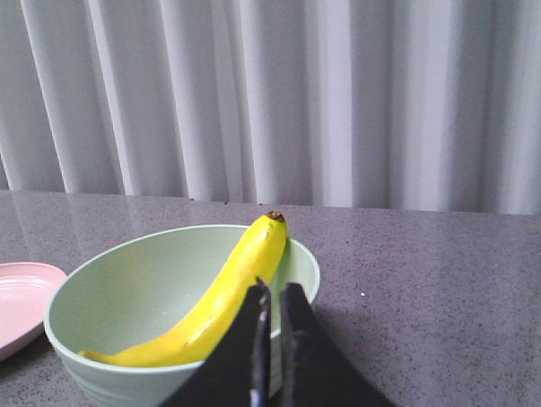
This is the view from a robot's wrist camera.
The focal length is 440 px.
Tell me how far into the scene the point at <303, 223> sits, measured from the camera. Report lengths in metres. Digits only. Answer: 0.653
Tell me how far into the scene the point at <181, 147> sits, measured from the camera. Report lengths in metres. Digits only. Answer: 0.791
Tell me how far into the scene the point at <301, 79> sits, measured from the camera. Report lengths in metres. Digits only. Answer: 0.683
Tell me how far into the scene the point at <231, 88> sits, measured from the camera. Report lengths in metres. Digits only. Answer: 0.723
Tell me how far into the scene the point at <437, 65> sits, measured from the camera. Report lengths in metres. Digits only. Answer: 0.601
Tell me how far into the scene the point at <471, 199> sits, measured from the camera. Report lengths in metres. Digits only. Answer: 0.671
